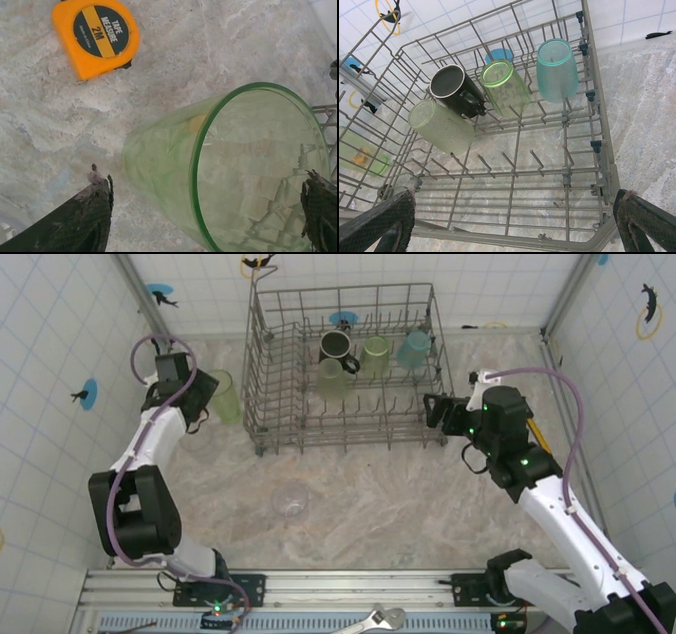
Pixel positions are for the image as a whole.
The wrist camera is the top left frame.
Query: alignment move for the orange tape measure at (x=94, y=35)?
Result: left 3.3 in, up 0.7 in
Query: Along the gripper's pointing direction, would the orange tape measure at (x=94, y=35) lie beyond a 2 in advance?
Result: yes
